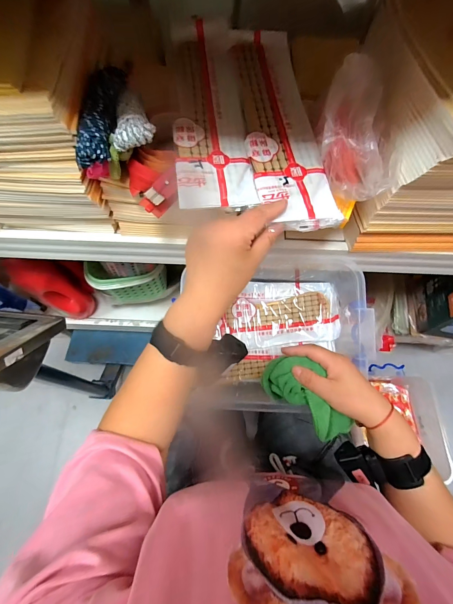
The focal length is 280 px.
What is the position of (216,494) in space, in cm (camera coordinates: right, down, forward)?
(-0.9, 17.4, 25.1)

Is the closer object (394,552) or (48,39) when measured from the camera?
(394,552)

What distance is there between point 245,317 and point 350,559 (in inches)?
14.56

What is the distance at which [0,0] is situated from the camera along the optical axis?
1.079 ft

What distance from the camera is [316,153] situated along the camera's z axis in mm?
343

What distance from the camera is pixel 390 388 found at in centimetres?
91.3

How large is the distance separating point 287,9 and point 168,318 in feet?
2.273

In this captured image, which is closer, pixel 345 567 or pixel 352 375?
pixel 345 567

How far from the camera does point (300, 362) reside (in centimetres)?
39.6

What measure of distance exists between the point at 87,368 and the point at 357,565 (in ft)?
3.360

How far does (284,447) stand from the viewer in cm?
50.6

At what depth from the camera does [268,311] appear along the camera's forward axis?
55.1cm

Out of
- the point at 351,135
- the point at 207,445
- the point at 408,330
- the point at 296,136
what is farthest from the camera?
the point at 408,330

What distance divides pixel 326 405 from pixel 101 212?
41.9 cm

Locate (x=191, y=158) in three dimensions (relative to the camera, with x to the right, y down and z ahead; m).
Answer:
(-0.042, -0.170, 0.328)

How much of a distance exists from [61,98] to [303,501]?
478 mm

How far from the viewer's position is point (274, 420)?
523 mm

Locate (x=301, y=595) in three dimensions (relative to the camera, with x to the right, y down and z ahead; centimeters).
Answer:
(5.0, 19.6, 18.6)

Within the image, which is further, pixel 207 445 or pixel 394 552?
pixel 207 445

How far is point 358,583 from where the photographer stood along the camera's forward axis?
0.203 metres

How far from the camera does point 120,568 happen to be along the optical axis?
184mm

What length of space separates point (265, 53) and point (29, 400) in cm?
114.2

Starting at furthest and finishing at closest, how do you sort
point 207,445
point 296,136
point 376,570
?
point 207,445
point 296,136
point 376,570
